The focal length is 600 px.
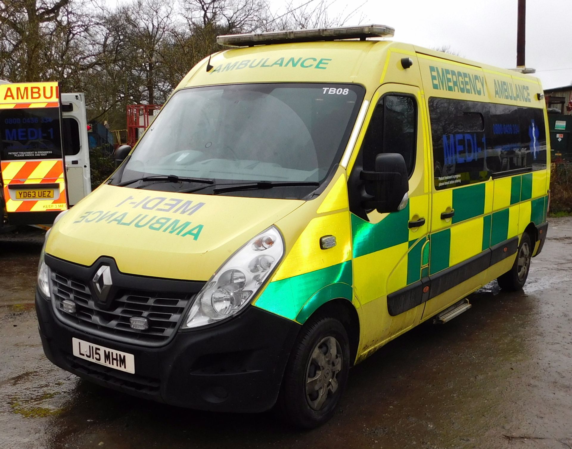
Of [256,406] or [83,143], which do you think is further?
[83,143]

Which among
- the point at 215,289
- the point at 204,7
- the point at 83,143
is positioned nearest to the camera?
the point at 215,289

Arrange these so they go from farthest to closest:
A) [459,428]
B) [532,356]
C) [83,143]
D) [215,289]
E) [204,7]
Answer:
1. [204,7]
2. [83,143]
3. [532,356]
4. [459,428]
5. [215,289]

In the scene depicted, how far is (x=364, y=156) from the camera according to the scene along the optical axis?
3.62 metres

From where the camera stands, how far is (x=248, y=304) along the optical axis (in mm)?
2904

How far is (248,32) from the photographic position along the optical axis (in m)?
20.4

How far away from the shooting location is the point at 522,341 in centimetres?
514

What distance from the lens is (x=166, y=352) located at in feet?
9.57

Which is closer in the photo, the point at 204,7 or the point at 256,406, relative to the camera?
the point at 256,406

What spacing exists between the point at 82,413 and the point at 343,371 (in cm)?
158

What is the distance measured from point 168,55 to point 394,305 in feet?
34.8

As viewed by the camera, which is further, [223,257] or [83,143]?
[83,143]

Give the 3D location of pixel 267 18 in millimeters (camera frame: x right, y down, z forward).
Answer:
(-540, -6070, 17641)

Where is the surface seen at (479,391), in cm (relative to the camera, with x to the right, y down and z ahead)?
(132, 114, 407)

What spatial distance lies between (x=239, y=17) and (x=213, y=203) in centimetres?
1909

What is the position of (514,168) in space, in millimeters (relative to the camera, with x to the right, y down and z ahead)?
(2245, -545, 5871)

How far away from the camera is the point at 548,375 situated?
4395 millimetres

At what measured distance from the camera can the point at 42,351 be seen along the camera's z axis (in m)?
4.70

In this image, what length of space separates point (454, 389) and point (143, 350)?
2.25 metres

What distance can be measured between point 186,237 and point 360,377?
188cm

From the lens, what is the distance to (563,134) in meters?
17.5

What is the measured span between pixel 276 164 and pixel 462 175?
1897mm

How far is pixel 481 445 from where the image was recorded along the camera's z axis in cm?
335
